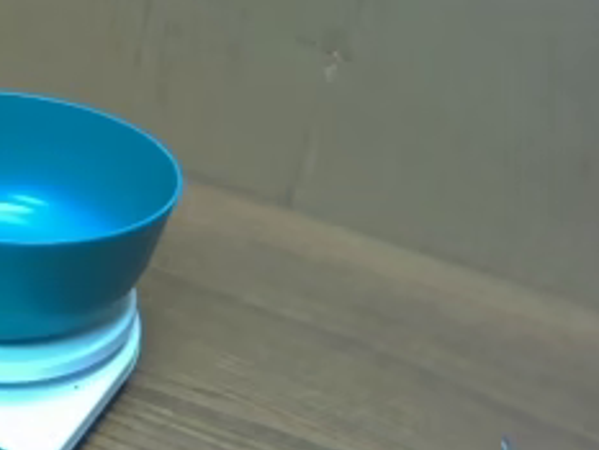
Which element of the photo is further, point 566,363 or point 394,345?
point 566,363

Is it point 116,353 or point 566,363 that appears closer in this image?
point 116,353

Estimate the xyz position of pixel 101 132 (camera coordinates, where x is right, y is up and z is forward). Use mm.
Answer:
(-106, 50, 439)

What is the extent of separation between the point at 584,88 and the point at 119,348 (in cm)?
35.6

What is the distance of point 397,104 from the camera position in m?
0.619

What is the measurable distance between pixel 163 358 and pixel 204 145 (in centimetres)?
26.0

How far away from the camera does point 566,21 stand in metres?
0.577

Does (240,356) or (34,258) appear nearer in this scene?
(34,258)

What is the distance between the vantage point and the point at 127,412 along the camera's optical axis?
15.44 inches

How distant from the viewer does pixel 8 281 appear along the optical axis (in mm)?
316

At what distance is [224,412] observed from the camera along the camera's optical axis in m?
0.414

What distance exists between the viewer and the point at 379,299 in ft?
1.847

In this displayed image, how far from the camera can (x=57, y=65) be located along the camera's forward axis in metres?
0.671

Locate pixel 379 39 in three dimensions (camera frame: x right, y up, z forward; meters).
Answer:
(0.052, 0.129, 0.607)

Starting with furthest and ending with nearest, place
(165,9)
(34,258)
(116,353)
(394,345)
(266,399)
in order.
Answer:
(165,9)
(394,345)
(266,399)
(116,353)
(34,258)

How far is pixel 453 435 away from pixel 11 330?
0.233 meters

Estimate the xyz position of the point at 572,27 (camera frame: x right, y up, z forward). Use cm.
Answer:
(16.5, 12.5, 57.8)

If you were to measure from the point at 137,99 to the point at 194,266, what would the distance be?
0.189m

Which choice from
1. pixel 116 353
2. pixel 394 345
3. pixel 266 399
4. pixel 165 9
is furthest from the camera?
pixel 165 9

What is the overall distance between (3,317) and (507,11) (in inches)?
15.65

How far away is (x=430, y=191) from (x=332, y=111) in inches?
3.49

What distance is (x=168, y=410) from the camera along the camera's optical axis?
40.3cm

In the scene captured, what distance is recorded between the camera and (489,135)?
2.007 ft
